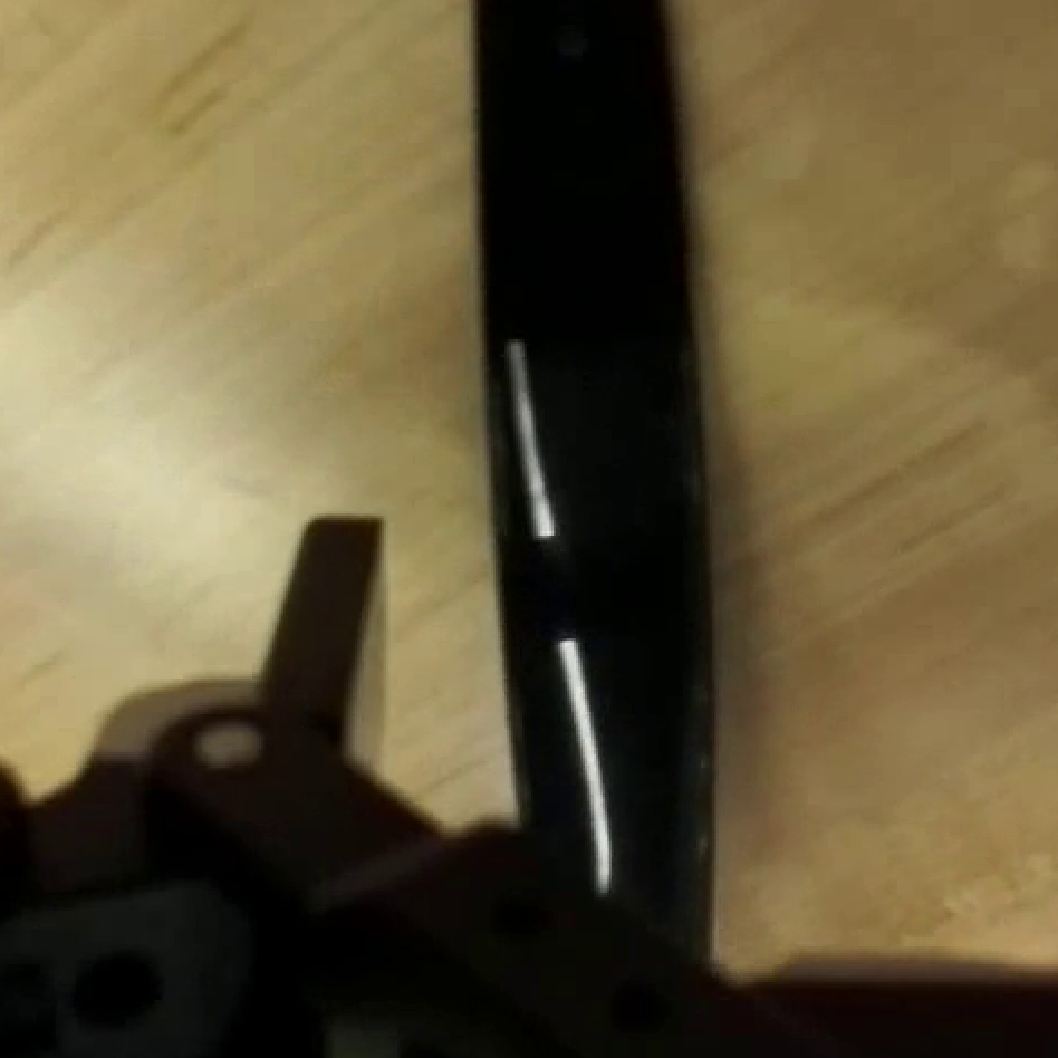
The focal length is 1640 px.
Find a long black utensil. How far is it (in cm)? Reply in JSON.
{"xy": [597, 436], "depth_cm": 16.4}
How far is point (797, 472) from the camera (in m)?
0.170
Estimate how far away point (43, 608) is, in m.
0.187
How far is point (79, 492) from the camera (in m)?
0.178
